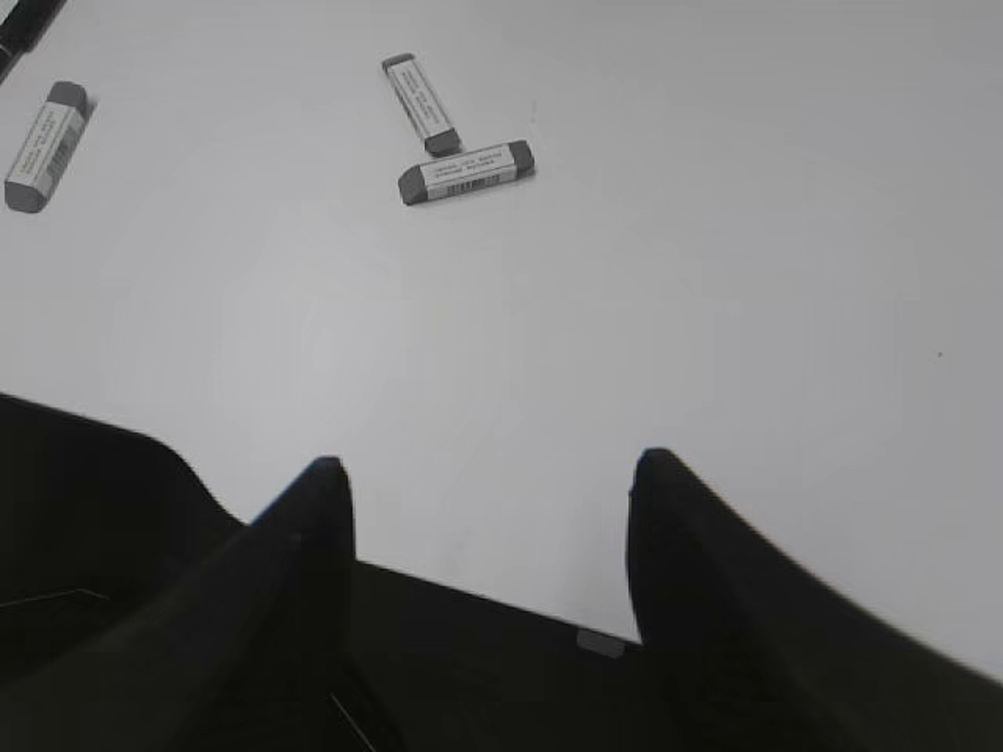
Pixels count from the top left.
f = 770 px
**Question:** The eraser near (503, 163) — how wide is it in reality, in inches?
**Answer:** approximately 0.7 inches

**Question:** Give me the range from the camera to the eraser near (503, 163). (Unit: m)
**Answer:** approximately 0.365 meters

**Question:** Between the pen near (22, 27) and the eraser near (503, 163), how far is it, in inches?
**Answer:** approximately 9.7 inches

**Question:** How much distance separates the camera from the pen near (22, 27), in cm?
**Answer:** approximately 38.0 centimeters

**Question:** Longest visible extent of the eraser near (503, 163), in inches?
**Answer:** approximately 2.6 inches

